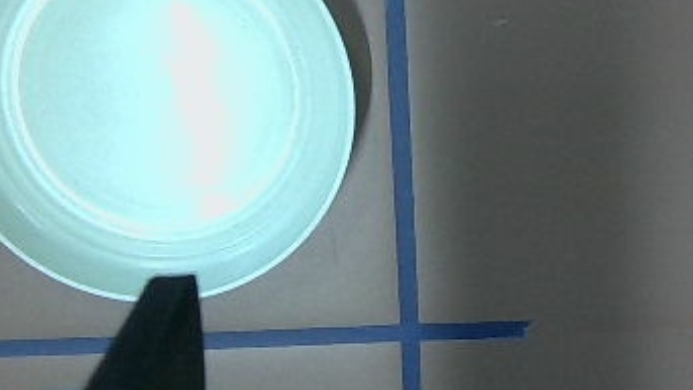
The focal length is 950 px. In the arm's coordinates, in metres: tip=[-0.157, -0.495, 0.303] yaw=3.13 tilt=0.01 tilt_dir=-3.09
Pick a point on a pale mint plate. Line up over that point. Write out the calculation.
Pale mint plate: pixel (144, 81)
Where the gripper would land: (445, 24)
Offset right in the picture ≈ -0.146 m
Offset up in the picture ≈ -0.024 m
Picture right, in the arm's axes = (cos(yaw), sin(yaw)) = (cos(3.13), sin(3.13)) = (-1.000, 0.012)
Picture up, in the arm's axes = (-sin(yaw), cos(yaw)) = (-0.012, -1.000)
Move = offset right * picture right + offset up * picture up = -0.146 * (-1.000, 0.012) + (-0.024) * (-0.012, -1.000) = (0.146, 0.022) m
Target = tip + move = (-0.157, -0.495) + (0.146, 0.022) = (-0.011, -0.473) m
Length of the move = sqrt(0.146^2 + 0.022^2) = 0.148 m
Already lined up (within 0.02 m)? 0.148 >= 0.02, so no
